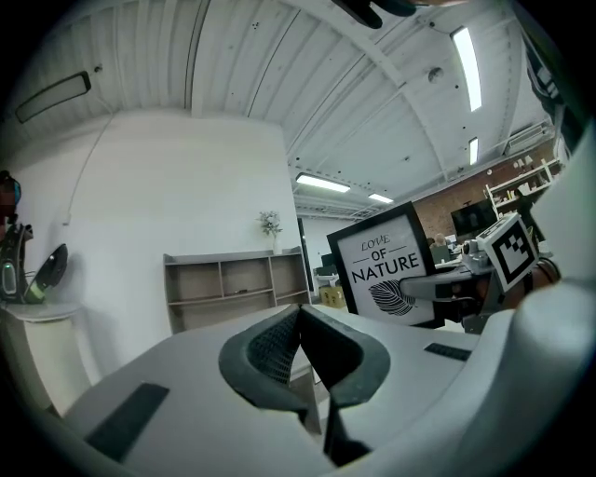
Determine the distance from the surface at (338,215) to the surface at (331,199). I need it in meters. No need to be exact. about 1.07 meters
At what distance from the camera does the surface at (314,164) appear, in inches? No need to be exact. about 103 inches
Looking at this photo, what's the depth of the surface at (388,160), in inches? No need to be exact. about 103 inches
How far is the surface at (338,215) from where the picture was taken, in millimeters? about 5110 millimeters
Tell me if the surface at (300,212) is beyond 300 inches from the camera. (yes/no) no
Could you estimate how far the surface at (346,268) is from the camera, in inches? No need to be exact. about 10 inches
